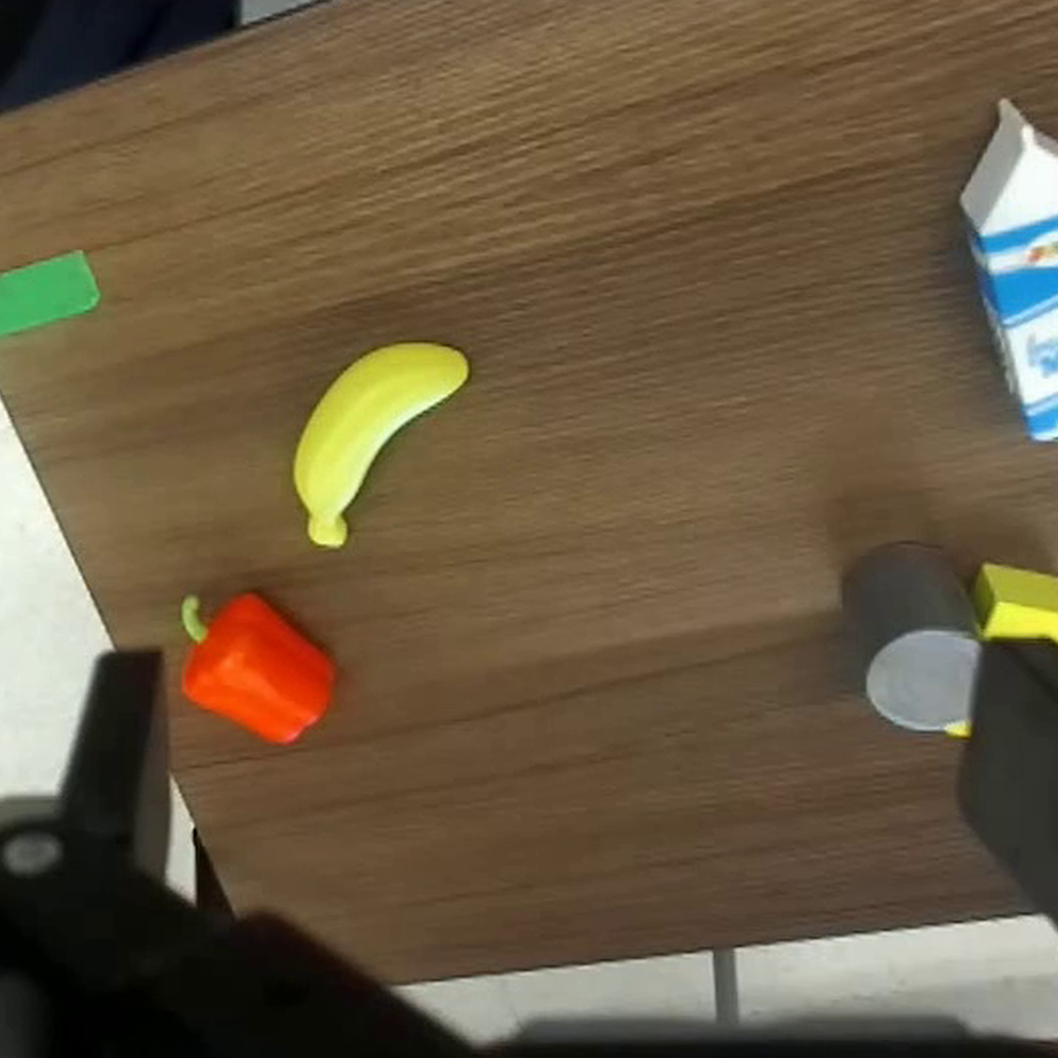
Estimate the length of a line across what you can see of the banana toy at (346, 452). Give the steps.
Physical span ≈ 8.0 cm
Opposite edges: (302, 511), (428, 343)
Apparent span = √((428 - 302)² + (511 - 343)²) = 210 px
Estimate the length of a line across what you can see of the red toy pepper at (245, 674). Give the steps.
Physical span ≈ 4.9 cm
Opposite edges: (224, 717), (277, 612)
Apparent span = √((277 - 224)² + (717 - 612)²) = 118 px
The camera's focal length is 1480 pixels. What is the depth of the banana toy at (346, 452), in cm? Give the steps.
Distance = focal length · physical span / apparent span = 1480 · 8.0 / 210 = 56.4 cm
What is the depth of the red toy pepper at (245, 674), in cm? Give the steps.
Distance = focal length · physical span / apparent span = 1480 · 4.9 / 118 = 61.5 cm
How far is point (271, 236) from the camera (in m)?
0.562
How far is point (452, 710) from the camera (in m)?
0.651
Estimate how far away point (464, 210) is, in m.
0.543
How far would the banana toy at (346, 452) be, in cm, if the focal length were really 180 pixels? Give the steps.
Distance = focal length · physical span / apparent span = 180 · 8.0 / 210 = 6.9 cm
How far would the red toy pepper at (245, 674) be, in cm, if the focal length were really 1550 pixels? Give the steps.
Distance = focal length · physical span / apparent span = 1550 · 4.9 / 118 = 64.4 cm
